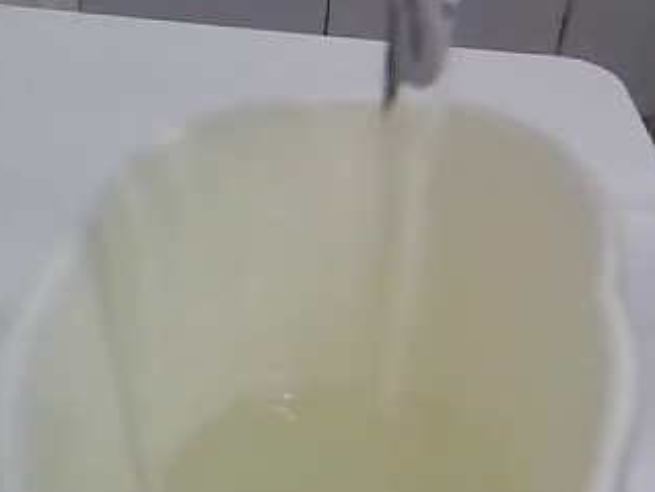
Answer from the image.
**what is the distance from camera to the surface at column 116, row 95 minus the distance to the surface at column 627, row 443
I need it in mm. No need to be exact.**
161mm

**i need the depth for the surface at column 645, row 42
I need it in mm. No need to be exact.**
1659mm

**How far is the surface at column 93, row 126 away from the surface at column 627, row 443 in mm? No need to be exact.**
237mm

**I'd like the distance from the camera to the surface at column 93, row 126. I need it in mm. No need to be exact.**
396mm

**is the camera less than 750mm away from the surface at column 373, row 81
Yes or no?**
yes

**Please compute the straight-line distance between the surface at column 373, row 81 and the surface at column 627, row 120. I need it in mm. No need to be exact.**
110mm

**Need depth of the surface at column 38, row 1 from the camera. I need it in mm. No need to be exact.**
1312mm

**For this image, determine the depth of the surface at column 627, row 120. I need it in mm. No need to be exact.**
439mm

